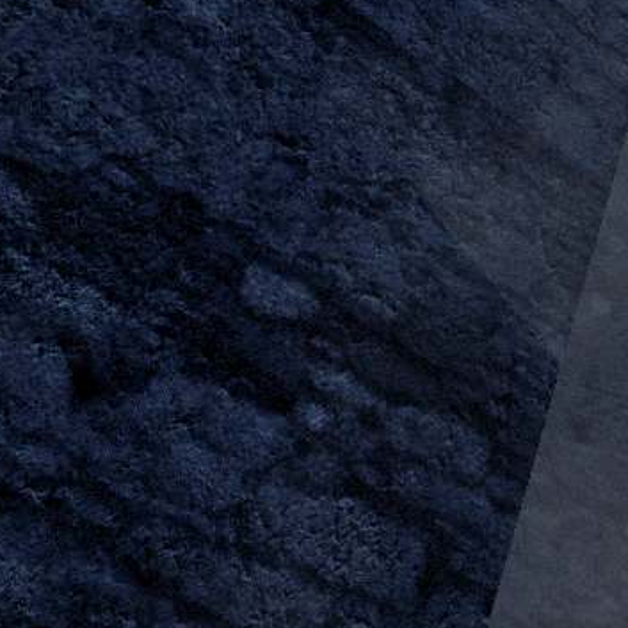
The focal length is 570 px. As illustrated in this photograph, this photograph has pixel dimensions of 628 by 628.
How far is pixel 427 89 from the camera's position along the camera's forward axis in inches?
75.7

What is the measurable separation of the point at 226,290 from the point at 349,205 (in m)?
0.47

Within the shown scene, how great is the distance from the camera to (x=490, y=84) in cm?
201

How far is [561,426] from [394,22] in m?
3.74

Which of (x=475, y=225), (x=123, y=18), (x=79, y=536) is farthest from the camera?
(x=475, y=225)

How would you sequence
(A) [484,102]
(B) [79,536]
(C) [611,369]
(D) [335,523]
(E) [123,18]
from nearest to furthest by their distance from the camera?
(B) [79,536] < (D) [335,523] < (E) [123,18] < (A) [484,102] < (C) [611,369]

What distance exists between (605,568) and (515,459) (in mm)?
3188

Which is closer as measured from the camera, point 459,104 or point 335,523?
point 335,523

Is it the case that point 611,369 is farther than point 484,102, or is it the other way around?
point 611,369

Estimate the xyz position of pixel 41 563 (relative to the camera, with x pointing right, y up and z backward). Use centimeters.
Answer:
(-60, -55, -127)

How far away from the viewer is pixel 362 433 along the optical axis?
61.6 inches

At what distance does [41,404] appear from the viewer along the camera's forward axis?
52.9 inches

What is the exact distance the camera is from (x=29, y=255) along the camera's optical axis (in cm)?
141

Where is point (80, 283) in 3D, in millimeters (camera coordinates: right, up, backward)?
(-586, 77, -1432)

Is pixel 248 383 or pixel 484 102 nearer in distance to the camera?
pixel 248 383

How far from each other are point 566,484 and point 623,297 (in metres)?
1.76

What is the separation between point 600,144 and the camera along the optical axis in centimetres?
211

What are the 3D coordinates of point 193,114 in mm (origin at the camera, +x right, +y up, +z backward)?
(-349, 578, -1635)

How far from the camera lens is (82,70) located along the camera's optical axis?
1.56 m

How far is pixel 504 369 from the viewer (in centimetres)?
175

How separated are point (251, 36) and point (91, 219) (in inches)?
30.8

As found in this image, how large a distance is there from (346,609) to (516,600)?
131 inches

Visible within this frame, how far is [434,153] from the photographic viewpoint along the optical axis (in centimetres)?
187
